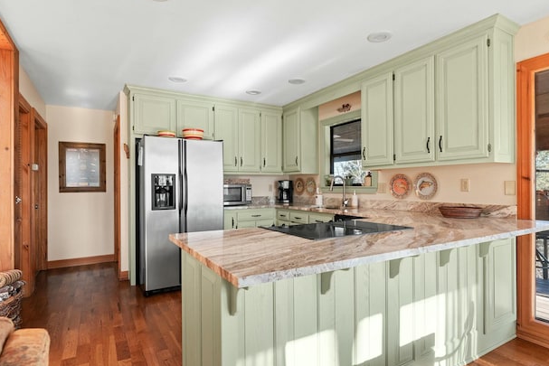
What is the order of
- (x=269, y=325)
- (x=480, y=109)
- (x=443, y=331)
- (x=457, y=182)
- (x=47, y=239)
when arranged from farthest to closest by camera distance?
(x=47, y=239) → (x=457, y=182) → (x=480, y=109) → (x=443, y=331) → (x=269, y=325)

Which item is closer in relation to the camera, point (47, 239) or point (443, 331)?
point (443, 331)

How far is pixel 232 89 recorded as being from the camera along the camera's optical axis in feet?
12.9

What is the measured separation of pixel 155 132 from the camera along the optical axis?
12.8 feet

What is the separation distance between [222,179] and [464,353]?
2905 mm

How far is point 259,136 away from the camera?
15.3ft

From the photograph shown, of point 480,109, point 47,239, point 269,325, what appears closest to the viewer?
point 269,325

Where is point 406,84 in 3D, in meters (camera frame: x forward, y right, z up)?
(2.91, 1.21, 0.90)

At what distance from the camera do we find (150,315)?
2.91m

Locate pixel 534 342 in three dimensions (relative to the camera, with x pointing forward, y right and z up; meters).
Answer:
(2.34, 1.94, -1.18)

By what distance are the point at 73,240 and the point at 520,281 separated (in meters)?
5.51

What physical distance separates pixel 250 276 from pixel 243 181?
391 cm

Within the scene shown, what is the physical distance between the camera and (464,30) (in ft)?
7.93

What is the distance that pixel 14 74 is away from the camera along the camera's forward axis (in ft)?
8.68

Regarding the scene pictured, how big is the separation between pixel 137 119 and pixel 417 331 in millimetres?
3556

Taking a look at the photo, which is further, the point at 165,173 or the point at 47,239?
the point at 47,239

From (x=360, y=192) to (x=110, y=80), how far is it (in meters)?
3.18

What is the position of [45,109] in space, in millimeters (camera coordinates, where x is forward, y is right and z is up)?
(4646, -3338, 1067)

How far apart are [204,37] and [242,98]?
5.82 feet

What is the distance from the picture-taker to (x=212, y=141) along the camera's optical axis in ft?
12.7

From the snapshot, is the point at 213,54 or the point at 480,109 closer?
the point at 480,109

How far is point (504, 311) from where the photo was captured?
7.60 feet

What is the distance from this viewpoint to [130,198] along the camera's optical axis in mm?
3842
